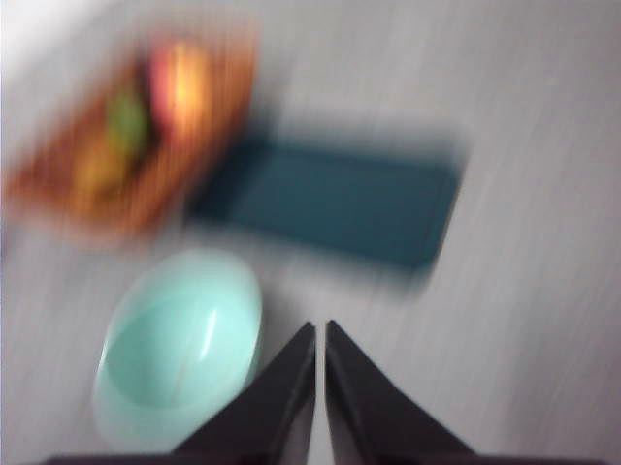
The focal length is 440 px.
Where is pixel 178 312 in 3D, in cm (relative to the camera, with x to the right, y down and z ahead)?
(-12.1, 7.0, 37.9)

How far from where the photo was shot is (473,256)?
0.382m

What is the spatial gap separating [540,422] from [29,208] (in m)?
0.481

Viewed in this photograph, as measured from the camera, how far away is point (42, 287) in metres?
0.449

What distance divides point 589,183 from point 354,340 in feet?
0.868

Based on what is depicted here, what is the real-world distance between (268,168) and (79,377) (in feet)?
0.901

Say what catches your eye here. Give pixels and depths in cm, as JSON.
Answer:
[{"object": "bowl", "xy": [180, 344], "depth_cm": 38.2}, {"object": "plate", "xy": [340, 198], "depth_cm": 44.8}]

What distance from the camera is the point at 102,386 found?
0.317 metres

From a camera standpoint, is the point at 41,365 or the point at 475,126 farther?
the point at 475,126

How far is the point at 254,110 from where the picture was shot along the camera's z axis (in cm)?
57.1

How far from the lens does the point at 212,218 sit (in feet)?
1.519

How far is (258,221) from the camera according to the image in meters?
0.449

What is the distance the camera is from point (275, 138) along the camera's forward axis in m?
0.527

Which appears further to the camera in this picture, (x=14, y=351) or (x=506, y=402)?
(x=14, y=351)

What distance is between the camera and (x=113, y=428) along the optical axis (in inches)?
13.64

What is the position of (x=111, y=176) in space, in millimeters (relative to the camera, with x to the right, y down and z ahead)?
(-218, -58, 462)

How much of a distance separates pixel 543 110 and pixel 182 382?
0.455 metres

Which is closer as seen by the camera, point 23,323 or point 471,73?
point 23,323
